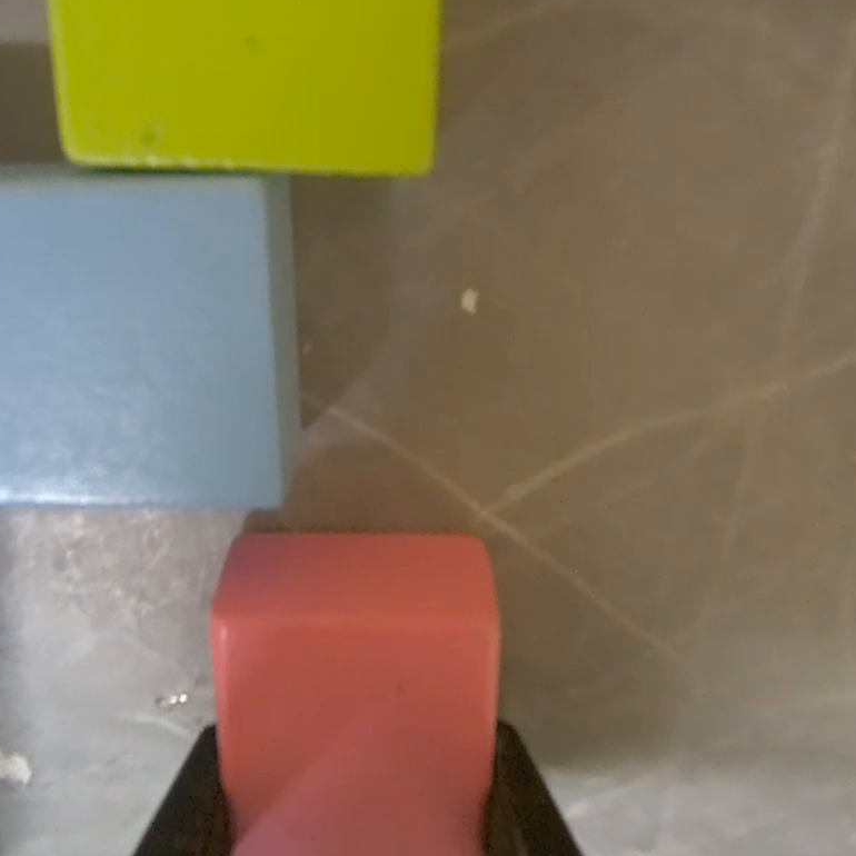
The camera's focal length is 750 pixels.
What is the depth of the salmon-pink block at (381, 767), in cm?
7.2
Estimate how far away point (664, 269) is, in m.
0.071
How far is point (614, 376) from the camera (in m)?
0.074
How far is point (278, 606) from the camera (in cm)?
7.1
